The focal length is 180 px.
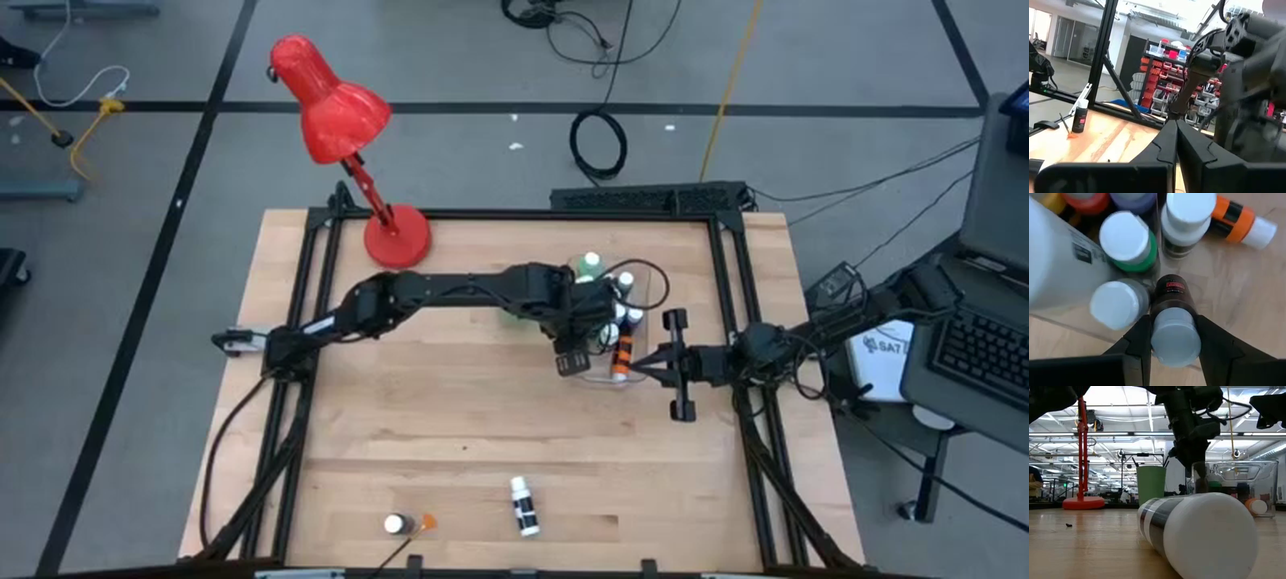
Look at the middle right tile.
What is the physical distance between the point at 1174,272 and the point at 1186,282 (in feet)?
0.057

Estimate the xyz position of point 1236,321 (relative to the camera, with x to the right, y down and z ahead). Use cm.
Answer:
(8.8, 3.5, 19.3)

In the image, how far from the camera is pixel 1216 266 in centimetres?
19.3

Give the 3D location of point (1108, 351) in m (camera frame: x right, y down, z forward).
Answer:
(-0.017, 0.022, 0.062)

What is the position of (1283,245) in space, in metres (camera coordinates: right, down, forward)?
(0.137, -0.047, 0.190)

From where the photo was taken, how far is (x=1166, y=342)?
8.4 cm

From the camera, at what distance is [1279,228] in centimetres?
19.0

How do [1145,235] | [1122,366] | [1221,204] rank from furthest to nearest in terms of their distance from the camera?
[1221,204]
[1145,235]
[1122,366]

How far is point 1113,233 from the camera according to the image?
0.093 m

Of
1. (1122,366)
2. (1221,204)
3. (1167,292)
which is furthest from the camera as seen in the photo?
(1221,204)

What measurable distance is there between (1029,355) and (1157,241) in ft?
0.653

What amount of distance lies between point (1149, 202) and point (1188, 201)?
4.7cm

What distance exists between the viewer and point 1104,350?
0.655 ft

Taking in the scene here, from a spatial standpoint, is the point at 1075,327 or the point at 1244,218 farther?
the point at 1075,327

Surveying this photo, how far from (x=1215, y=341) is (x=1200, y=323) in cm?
2.0

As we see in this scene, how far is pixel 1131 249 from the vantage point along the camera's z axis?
0.092 metres

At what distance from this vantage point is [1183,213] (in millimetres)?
92

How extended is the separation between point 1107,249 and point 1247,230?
0.131 m

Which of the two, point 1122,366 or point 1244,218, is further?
point 1244,218

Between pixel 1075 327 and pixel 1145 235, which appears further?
pixel 1075 327

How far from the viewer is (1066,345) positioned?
0.201 meters

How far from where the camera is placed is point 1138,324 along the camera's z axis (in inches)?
3.59

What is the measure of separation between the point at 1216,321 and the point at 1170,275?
8.5 centimetres
